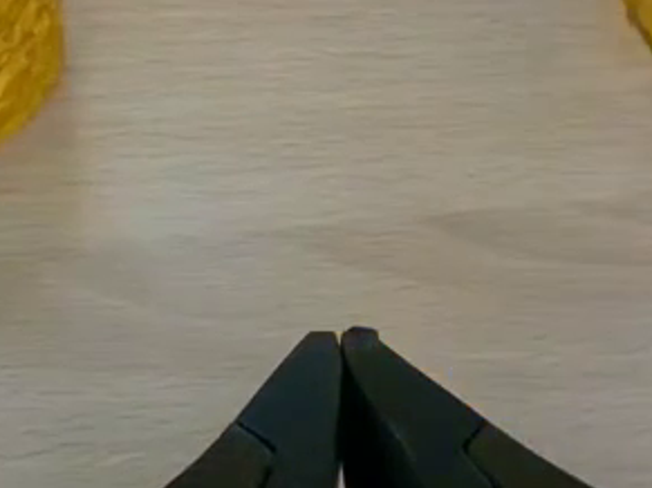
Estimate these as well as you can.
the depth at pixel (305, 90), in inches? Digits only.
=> 5.9
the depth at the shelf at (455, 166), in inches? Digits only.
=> 6.0
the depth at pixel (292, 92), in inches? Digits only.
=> 5.8
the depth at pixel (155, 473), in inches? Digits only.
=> 4.6
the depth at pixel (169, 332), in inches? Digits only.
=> 4.9
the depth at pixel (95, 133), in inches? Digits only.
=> 5.3
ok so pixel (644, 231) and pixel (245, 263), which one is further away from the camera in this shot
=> pixel (644, 231)
